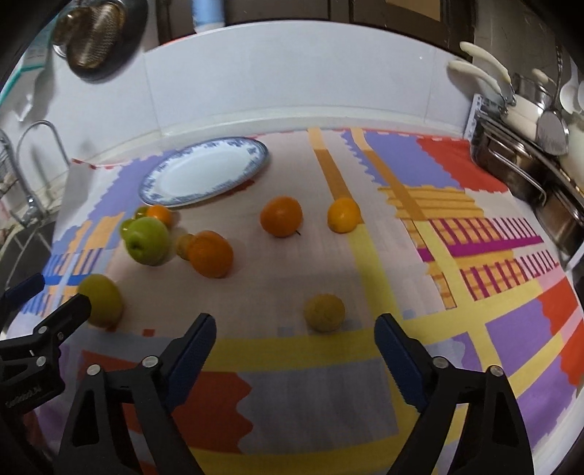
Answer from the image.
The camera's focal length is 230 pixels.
The small tan fruit sits six inches from the camera.
Measured across, the small tan fruit comes to one inch.
